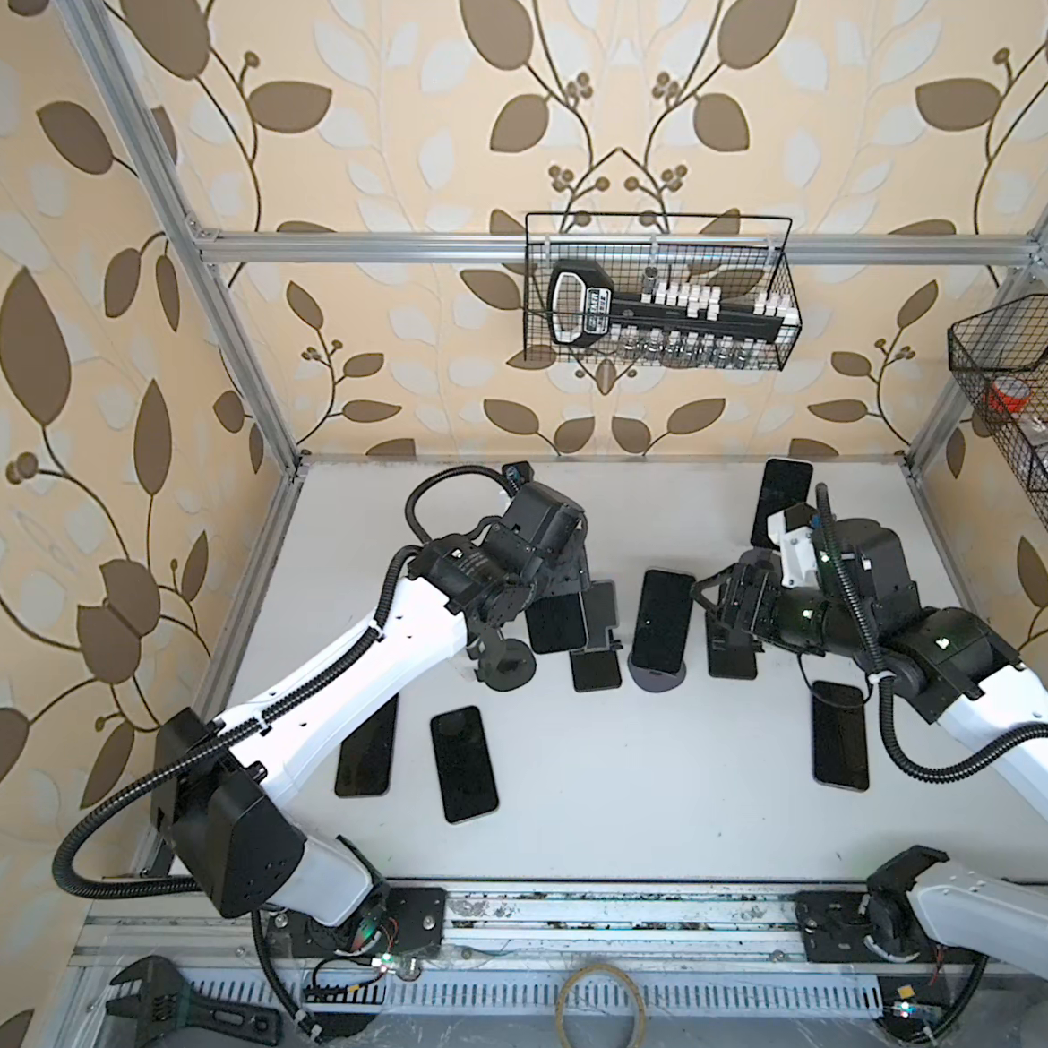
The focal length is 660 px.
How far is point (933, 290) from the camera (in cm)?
100.0
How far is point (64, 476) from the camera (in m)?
0.726
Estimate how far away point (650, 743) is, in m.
0.903
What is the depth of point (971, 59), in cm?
77.8
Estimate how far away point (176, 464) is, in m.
0.930
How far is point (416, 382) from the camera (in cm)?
113.5
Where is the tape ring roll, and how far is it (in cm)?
(601, 966), 73.4 cm
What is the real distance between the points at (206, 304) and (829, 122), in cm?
89.7
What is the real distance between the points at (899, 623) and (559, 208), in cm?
69.1
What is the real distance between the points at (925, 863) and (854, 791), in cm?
19.1
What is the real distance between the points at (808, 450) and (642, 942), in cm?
87.5
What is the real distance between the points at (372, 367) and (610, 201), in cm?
48.5
